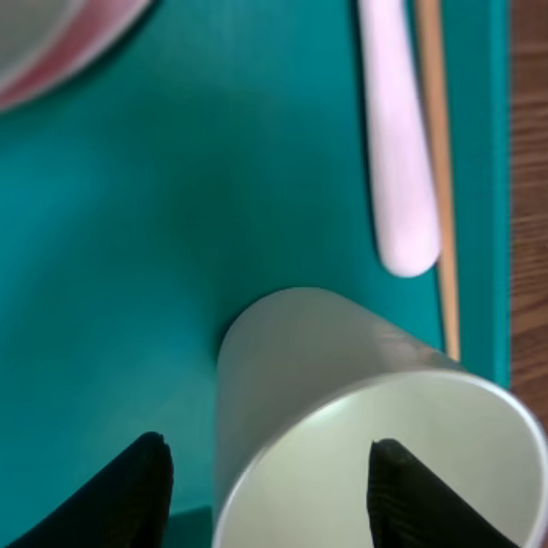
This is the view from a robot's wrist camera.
Tell me whether the white cup at (x=334, y=385) is above or below the gripper axis in the wrist view, and how far.

Up 1.0 cm.

Along the direction of approach, how far does the white cup at (x=334, y=385) lie ahead of the tips?

0.9 cm.

Sideways distance, fingertips to the white cup at (x=334, y=385)?

Right 1.3 cm.

